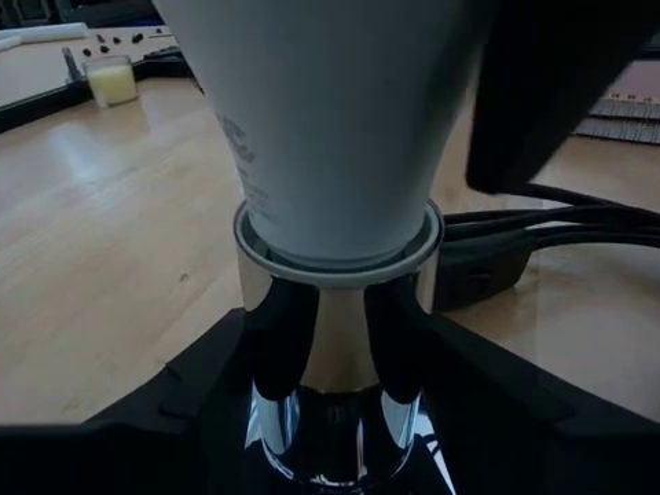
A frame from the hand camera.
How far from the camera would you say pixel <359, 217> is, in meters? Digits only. 0.07
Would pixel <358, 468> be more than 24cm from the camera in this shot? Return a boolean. False
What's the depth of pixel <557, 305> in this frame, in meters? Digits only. 0.18
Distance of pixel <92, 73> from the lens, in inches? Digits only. 17
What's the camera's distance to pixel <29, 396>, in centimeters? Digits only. 15
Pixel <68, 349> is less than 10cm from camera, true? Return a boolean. False
